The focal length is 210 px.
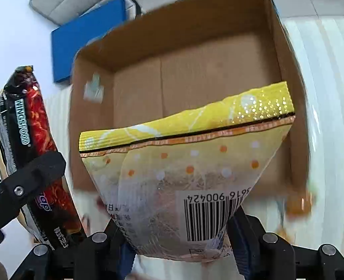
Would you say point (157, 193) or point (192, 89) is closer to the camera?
point (157, 193)

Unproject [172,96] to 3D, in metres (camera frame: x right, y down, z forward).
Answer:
(0.000, -0.071, 0.337)

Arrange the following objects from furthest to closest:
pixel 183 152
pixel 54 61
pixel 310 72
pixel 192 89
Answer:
pixel 54 61 > pixel 192 89 > pixel 310 72 > pixel 183 152

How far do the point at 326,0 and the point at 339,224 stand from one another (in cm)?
126.7

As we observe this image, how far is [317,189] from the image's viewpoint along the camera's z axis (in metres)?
0.225

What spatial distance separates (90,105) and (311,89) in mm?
366

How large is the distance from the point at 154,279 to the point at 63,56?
932 mm

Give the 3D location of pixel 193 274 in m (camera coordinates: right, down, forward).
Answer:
(0.034, 0.225, 0.293)

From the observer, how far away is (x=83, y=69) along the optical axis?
34.5 centimetres

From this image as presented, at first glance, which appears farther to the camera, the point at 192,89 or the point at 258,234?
the point at 192,89

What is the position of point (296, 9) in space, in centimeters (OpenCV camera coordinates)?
(68.8, -74.1, 83.5)

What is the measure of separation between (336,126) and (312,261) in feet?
0.801

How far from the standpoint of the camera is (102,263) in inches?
2.54

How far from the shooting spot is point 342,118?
8.33 inches

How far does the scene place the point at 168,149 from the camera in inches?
2.67

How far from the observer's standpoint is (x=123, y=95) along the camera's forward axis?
15.24 inches

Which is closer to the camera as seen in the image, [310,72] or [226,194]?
[226,194]

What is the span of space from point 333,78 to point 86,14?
0.965m

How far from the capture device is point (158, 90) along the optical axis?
0.351 meters

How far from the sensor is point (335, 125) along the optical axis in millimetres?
218

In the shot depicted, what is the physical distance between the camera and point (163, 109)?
34.3cm

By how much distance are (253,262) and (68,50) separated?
39.39 inches

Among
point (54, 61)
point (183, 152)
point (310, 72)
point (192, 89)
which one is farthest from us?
point (54, 61)
